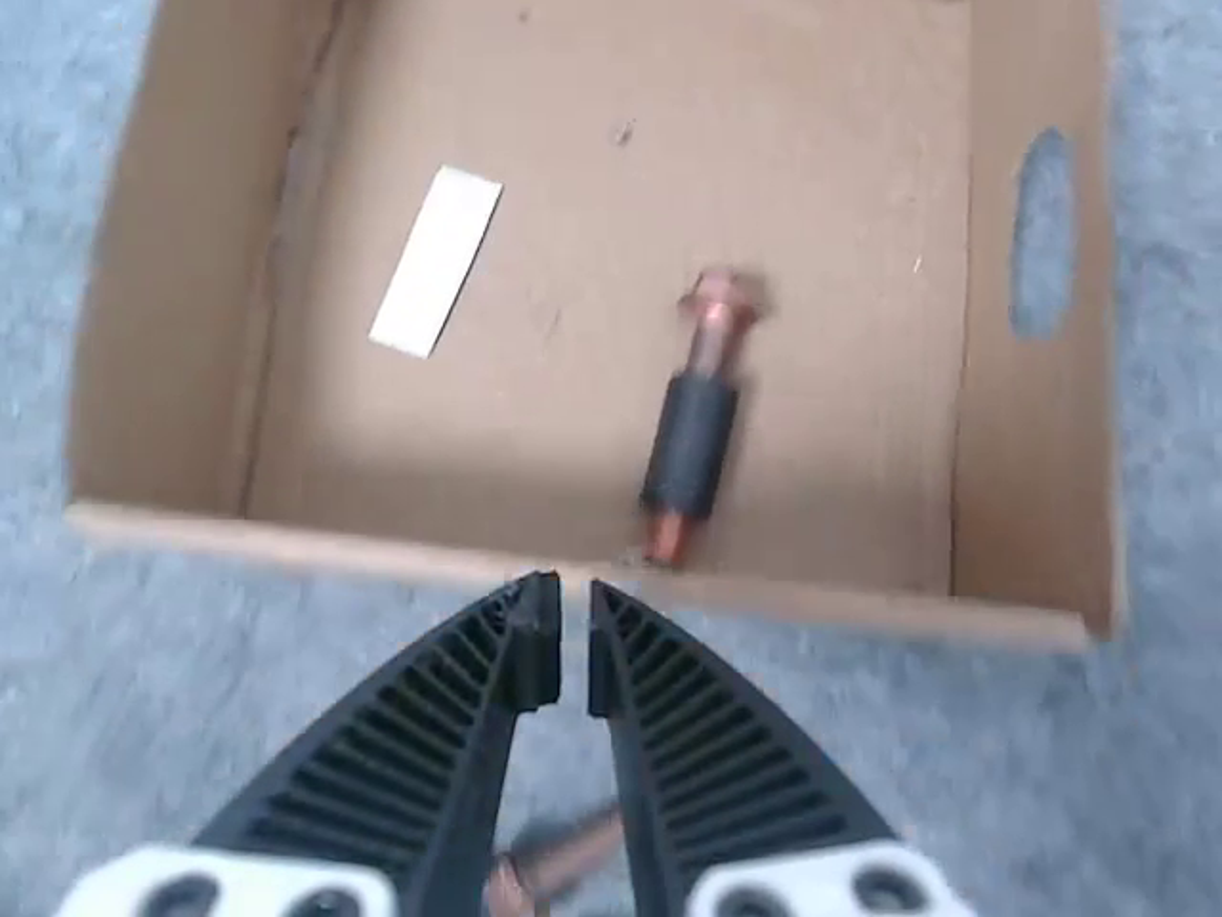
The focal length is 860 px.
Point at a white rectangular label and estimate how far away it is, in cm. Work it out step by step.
Location: (438, 287)
Opposite edges: (397, 349), (473, 174)
Size in pixels = sqrt((473 - 397)^2 + (349 - 174)^2) = 191 px
Physical size ≈ 5.3 cm
Distance = focal length * physical size / size in pixels = 860 * 5.3 / 191 = 23.9 cm
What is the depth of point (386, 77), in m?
0.244
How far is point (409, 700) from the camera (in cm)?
10.0
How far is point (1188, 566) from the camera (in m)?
0.218
